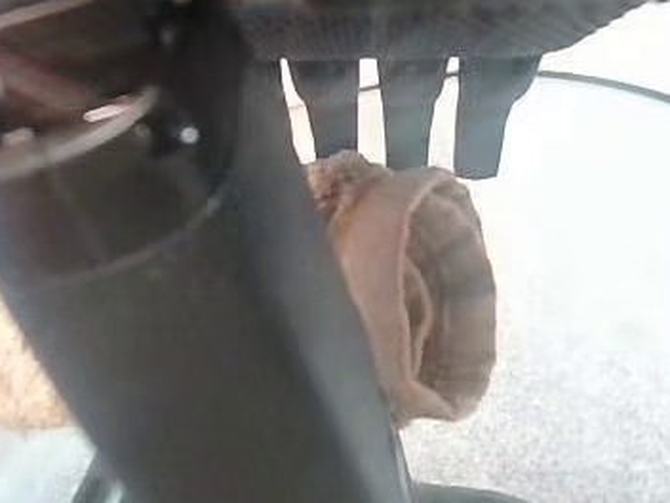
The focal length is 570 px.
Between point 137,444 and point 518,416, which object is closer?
point 137,444

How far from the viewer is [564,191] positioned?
1.951 feet

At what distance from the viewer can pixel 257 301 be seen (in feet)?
0.206

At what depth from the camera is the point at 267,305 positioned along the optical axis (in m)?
0.064

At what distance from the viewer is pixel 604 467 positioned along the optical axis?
0.426 metres

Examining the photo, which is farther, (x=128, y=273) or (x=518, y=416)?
(x=518, y=416)

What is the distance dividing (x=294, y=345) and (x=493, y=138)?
0.234 ft

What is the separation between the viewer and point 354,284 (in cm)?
11.1

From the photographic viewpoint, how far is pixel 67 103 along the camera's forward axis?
2.15 inches

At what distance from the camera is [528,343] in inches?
20.32

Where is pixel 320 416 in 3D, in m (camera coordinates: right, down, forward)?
(-0.002, 0.021, 0.074)

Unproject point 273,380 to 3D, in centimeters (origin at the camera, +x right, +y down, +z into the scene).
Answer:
(-0.7, 1.5, 6.8)

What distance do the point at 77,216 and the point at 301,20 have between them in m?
0.031

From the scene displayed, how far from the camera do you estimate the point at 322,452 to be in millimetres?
77

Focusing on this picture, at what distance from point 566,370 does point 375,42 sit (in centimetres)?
47.6

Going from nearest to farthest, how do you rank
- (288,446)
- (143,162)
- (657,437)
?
1. (143,162)
2. (288,446)
3. (657,437)

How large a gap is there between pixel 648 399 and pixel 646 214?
0.596ft

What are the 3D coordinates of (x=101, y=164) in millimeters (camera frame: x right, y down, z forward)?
(-20, -8, 50)

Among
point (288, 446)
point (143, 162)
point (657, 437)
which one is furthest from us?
point (657, 437)

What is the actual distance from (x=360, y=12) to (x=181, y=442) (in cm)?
5.3

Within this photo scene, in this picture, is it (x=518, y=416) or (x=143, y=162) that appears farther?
(x=518, y=416)

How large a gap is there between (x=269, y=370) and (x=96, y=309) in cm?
2.0

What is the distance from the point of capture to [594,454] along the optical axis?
0.435 metres
